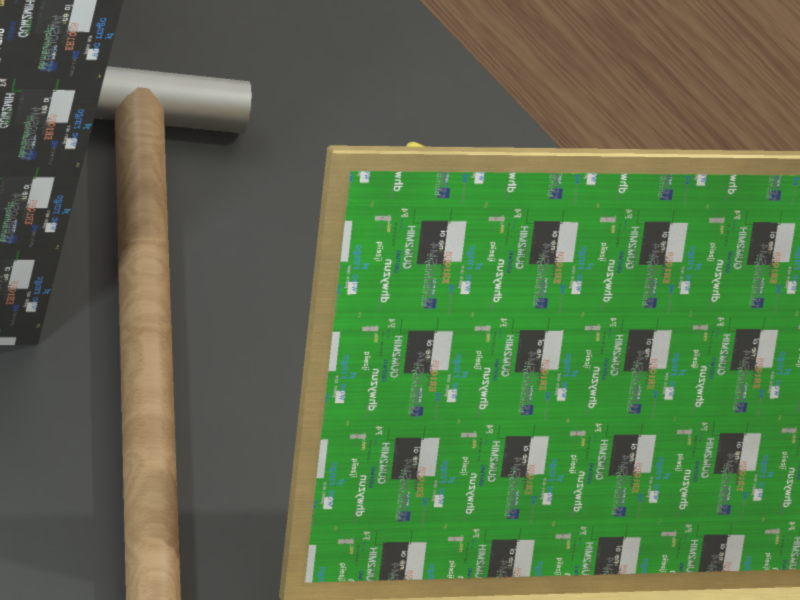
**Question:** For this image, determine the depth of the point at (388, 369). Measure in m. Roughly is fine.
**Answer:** 1.5 m.

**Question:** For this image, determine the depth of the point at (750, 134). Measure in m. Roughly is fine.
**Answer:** 2.8 m.

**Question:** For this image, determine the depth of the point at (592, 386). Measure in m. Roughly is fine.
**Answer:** 1.5 m.

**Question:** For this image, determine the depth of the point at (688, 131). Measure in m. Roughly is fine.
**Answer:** 2.8 m.

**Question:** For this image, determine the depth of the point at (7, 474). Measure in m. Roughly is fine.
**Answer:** 1.6 m.

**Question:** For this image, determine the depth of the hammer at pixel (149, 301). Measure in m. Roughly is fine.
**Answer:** 1.6 m.

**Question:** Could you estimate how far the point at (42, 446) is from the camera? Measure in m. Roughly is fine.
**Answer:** 1.6 m.

